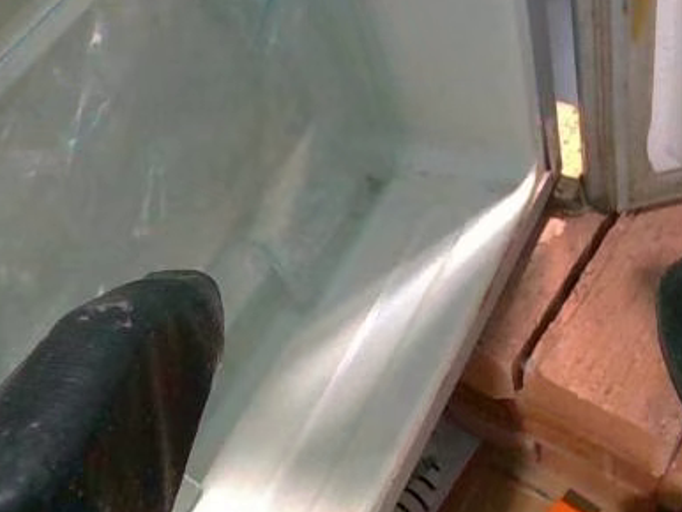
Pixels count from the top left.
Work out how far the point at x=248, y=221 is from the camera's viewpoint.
Approx. 372 mm.

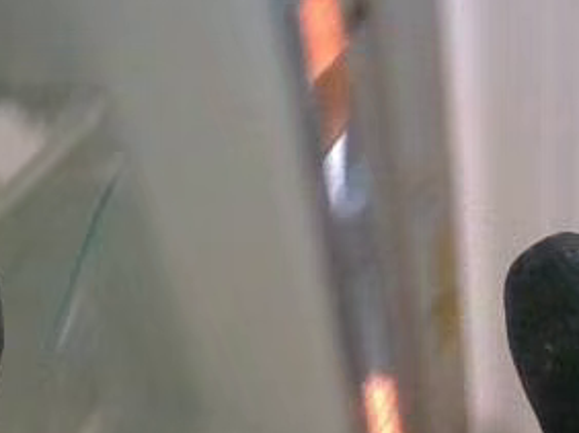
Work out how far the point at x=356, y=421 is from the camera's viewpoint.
Approx. 427 mm.

